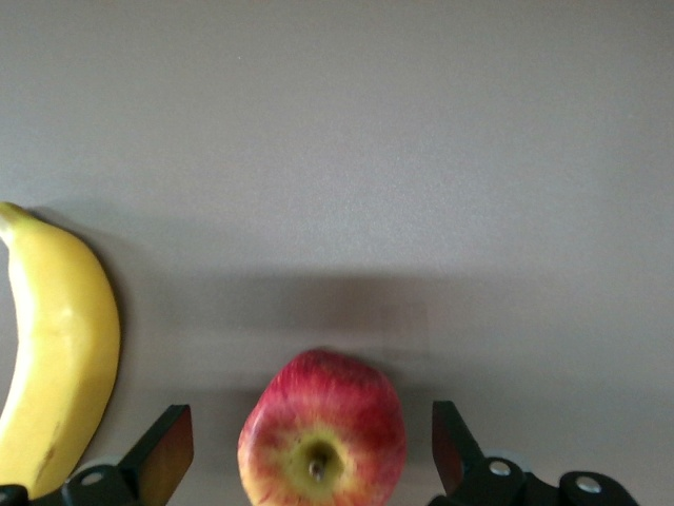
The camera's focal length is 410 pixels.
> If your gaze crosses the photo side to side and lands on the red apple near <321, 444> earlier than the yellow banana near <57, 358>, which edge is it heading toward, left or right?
left
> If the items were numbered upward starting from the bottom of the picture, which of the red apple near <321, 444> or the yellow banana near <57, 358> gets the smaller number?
the red apple
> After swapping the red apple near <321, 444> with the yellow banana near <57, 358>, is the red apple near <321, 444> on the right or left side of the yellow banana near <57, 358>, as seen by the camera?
left
